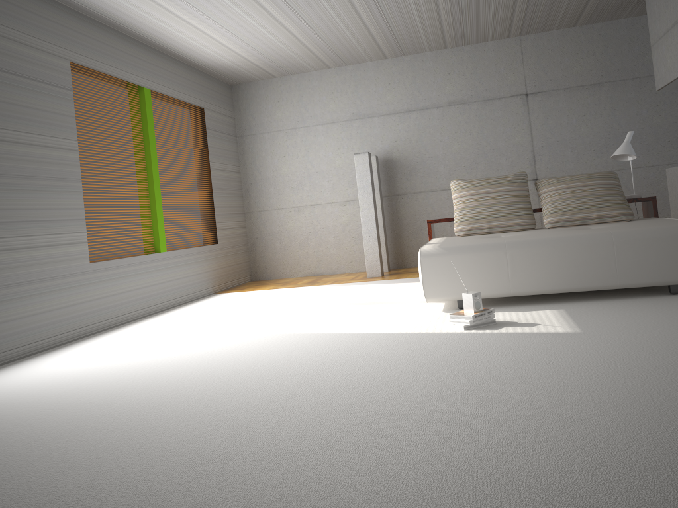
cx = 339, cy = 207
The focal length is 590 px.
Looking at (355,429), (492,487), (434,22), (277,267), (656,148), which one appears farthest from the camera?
(277,267)

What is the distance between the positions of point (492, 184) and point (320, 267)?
147 inches

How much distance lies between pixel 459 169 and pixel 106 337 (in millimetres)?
5346

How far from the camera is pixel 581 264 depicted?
4408 millimetres

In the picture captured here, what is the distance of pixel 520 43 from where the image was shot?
27.3 ft

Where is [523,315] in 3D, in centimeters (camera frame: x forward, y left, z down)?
(419, -132, 77)

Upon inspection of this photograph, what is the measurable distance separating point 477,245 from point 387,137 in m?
4.38

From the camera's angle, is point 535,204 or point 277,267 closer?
point 535,204

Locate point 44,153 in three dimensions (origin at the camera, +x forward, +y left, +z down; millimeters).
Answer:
(5102, 2565, -472)

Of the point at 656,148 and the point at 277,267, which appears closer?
the point at 656,148

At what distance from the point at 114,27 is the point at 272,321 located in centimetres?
366

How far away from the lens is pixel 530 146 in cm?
830

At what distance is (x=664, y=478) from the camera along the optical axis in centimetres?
164

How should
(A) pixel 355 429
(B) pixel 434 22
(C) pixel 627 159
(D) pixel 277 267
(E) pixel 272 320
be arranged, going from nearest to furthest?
(A) pixel 355 429 → (E) pixel 272 320 → (C) pixel 627 159 → (B) pixel 434 22 → (D) pixel 277 267

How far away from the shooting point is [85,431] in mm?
2618

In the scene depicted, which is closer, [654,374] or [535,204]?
[654,374]

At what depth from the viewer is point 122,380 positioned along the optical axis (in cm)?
351

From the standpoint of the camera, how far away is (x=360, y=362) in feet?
11.0

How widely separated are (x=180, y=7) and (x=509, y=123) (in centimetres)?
478

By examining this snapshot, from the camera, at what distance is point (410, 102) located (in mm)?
8689

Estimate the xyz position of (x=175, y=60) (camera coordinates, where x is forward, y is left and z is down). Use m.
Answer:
(7.61, 2.13, -1.91)

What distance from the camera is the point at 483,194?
19.5 ft

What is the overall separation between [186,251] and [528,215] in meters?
4.12
